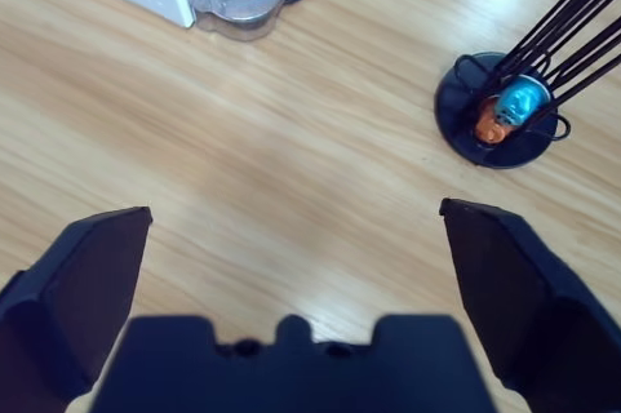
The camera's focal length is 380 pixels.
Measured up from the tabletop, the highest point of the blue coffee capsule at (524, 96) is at 3 inches.
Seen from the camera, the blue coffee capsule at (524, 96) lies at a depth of 11 inches.
